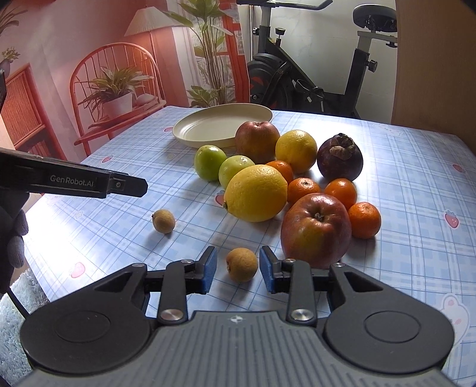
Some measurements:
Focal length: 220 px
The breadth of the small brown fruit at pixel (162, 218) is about 0.9in.
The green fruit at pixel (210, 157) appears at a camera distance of 10.9in.
